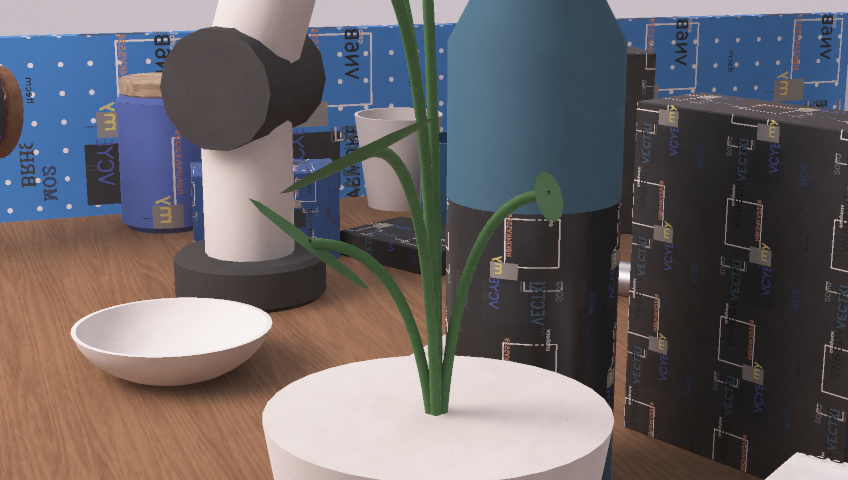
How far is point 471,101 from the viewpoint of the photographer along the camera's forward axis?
25.53 inches

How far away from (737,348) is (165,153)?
0.668 meters

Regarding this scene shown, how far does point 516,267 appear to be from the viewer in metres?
0.654

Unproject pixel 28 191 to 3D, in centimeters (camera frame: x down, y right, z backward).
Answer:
(-4.9, -40.1, -138.3)

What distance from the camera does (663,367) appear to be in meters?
0.769

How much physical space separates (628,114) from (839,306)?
1.920 ft

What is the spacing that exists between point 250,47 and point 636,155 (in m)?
0.333

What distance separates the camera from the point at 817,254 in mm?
680

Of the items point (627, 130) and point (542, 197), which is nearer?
point (542, 197)

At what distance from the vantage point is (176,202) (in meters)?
1.256

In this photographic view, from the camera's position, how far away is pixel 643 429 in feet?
2.587

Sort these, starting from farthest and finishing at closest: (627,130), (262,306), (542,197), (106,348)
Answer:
(627,130)
(262,306)
(106,348)
(542,197)

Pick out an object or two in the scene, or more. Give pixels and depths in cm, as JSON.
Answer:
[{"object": "bowl", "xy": [172, 337], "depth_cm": 93.4}]

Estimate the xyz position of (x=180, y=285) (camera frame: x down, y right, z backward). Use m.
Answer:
(0.035, -0.185, -1.038)

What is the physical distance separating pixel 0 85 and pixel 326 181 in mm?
282

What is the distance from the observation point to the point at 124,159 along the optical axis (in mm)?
1259

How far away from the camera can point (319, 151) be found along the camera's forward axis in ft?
4.855

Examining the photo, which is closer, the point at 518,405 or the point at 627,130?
the point at 518,405
